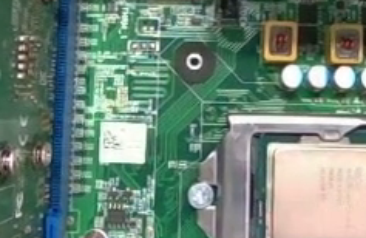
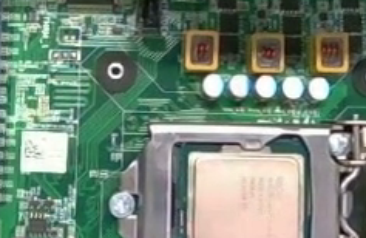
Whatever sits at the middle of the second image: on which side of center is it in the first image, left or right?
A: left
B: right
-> B
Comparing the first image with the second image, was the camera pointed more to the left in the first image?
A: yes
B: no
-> A
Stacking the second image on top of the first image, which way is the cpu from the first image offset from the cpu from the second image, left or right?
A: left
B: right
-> B
